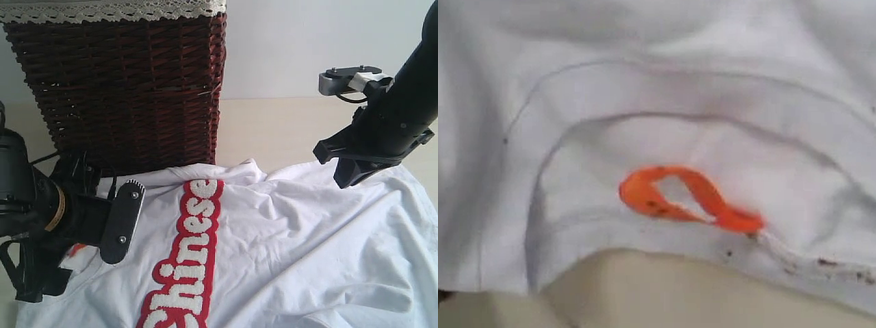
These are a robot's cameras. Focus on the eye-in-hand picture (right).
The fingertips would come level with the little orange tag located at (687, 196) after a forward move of 3.6 inches.
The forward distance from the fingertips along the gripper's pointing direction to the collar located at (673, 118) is 3.7 inches.
